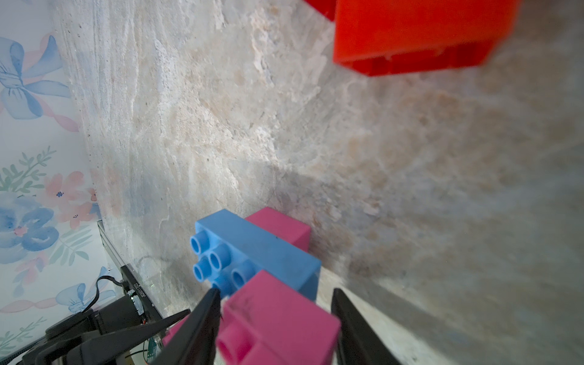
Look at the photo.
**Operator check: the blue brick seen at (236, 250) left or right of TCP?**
left

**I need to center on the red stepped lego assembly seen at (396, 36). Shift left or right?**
right

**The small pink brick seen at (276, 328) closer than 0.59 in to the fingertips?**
no

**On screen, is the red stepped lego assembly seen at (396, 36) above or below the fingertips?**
above

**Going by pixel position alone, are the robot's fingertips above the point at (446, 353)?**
yes

